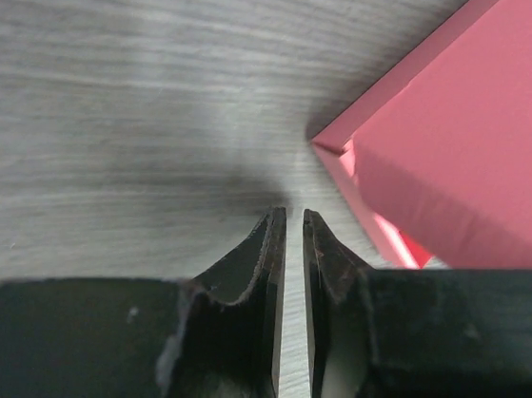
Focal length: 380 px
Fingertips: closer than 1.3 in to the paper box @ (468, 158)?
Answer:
No
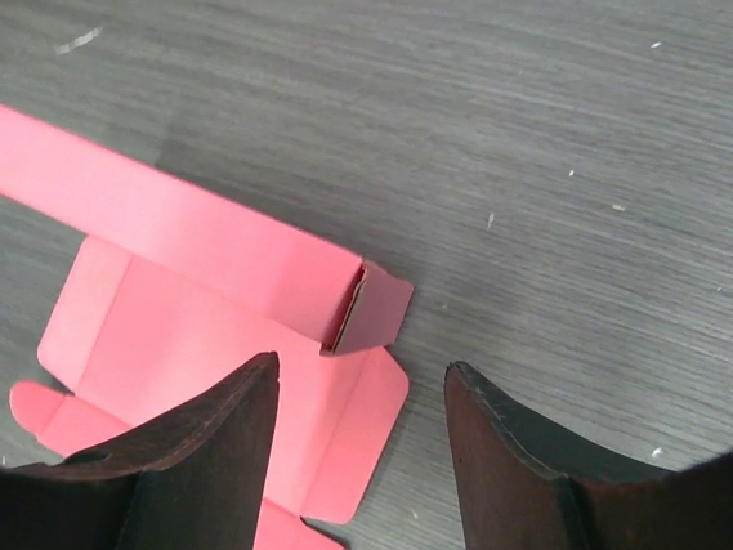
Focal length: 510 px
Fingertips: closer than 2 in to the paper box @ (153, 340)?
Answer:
No
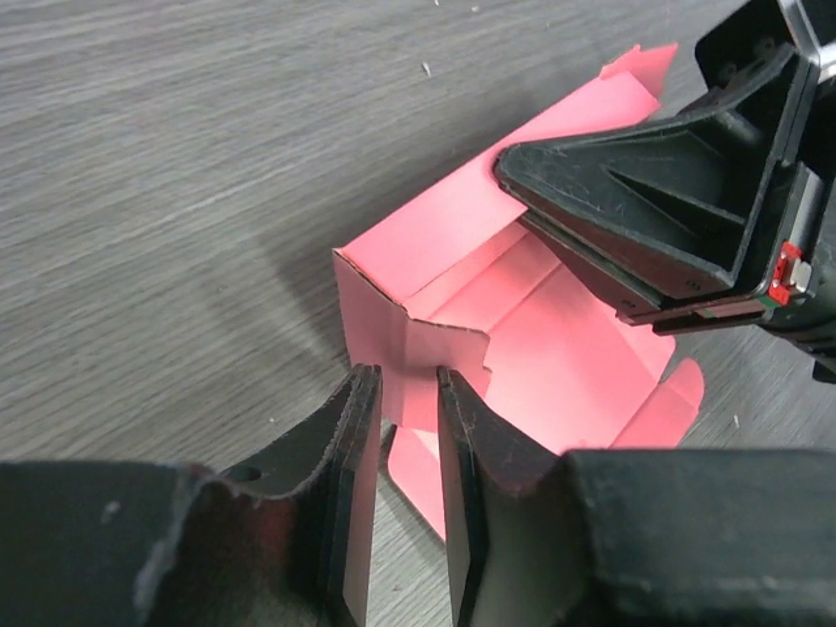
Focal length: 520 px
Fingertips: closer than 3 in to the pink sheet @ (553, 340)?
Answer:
No
